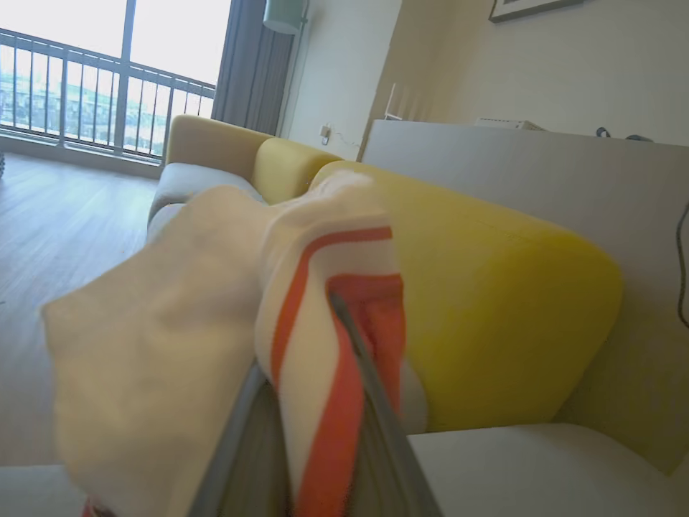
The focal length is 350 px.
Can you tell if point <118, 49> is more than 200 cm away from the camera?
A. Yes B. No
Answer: A.
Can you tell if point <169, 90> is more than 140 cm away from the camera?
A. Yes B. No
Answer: A.
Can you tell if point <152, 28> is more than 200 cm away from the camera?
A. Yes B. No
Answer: A.
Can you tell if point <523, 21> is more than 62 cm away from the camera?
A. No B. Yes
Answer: B.
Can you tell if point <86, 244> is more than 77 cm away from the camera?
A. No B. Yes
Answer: B.
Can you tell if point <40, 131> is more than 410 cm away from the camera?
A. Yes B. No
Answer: B.
